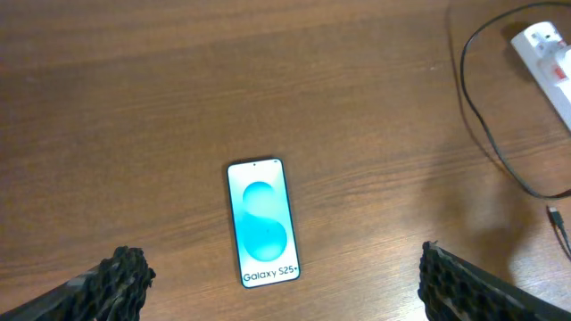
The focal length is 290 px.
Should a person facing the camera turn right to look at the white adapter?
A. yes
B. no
B

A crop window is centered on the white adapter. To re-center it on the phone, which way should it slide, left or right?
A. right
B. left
B

